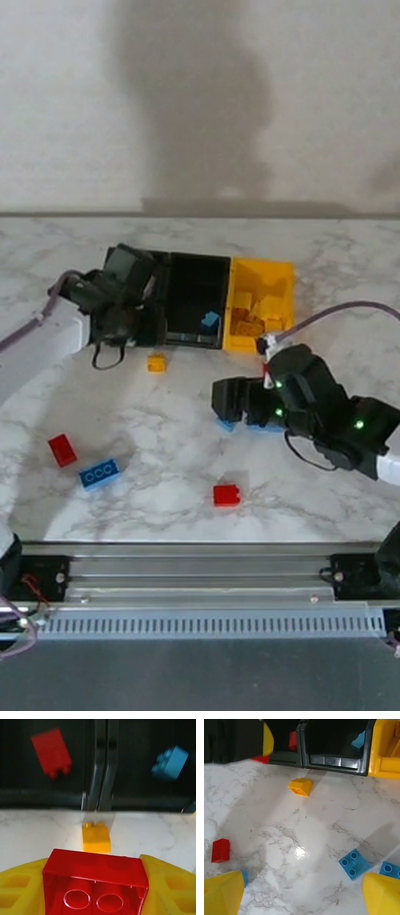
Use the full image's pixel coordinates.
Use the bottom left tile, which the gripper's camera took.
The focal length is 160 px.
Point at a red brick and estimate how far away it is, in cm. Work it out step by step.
Pixel: (50, 751)
Edges: (44, 732), (59, 771)
Size in pixels = sqrt((59 - 44)^2 + (771 - 732)^2) = 42 px
Real size: about 4.2 cm
Distance = focal length * real size / size in pixels = 160 * 4.2 / 42 = 16.0 cm
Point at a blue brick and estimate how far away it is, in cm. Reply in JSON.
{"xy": [170, 762], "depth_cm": 18.5}
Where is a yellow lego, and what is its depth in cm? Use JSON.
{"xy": [96, 837], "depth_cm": 18.5}
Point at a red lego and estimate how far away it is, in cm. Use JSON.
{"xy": [93, 870], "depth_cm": 7.1}
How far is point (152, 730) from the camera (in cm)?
21.3
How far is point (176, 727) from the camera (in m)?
0.214
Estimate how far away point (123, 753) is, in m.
0.208
